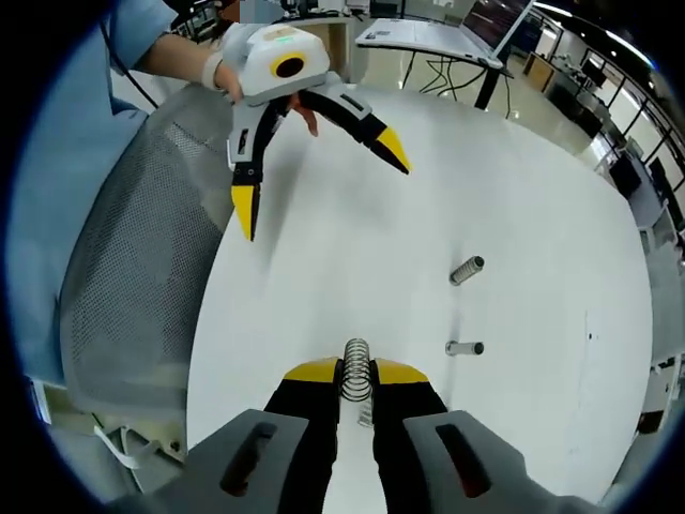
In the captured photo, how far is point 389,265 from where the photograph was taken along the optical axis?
0.801 feet

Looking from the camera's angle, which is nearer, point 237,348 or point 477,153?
point 237,348

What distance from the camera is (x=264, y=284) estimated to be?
0.778 feet

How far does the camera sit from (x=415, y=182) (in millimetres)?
285

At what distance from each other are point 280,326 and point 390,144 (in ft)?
0.69

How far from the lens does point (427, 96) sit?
380 mm

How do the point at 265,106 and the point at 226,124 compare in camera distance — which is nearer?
the point at 265,106

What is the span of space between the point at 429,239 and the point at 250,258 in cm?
21.1

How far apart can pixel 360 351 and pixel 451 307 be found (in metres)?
0.14

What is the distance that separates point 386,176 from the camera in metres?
0.29

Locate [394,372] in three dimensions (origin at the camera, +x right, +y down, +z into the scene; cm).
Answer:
(1.9, 4.9, 9.2)

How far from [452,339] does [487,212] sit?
0.594 feet

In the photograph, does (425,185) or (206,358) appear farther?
(425,185)

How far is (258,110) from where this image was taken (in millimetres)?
157

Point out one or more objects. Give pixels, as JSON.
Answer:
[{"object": "grey mesh chair", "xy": [130, 278]}]

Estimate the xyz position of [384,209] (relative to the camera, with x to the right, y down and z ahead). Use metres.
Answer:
(0.040, -0.064, 0.269)

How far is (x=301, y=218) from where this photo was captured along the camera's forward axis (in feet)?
0.87

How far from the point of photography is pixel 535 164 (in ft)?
1.04
